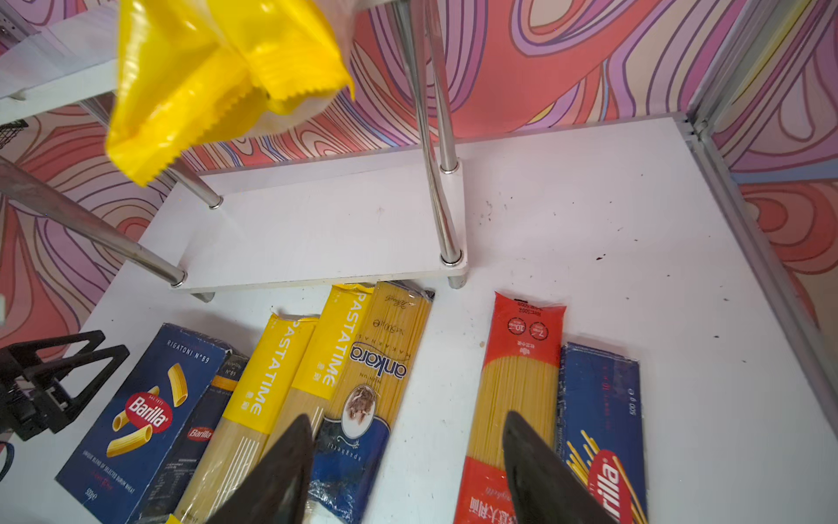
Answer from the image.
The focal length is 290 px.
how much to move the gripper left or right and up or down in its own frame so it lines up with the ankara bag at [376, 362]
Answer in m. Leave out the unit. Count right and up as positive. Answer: -0.029, -0.192
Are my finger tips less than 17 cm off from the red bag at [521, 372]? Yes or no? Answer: No.
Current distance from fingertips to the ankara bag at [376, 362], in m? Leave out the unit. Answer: 0.295
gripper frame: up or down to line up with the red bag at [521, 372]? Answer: down
